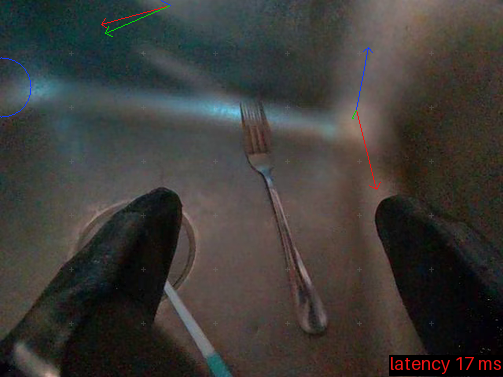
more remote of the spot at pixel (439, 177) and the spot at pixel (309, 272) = the spot at pixel (309, 272)
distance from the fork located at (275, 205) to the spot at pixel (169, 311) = 11.3 centimetres
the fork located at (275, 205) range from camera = 26.2 centimetres
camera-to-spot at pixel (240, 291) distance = 22.2 centimetres
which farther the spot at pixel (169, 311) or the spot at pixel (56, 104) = the spot at pixel (56, 104)
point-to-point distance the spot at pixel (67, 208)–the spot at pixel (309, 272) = 19.8 centimetres
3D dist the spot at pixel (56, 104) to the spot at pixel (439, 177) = 31.7 centimetres
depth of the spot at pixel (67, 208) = 25.5 centimetres
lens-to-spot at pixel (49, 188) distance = 26.3 centimetres
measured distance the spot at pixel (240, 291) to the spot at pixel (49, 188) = 18.1 centimetres
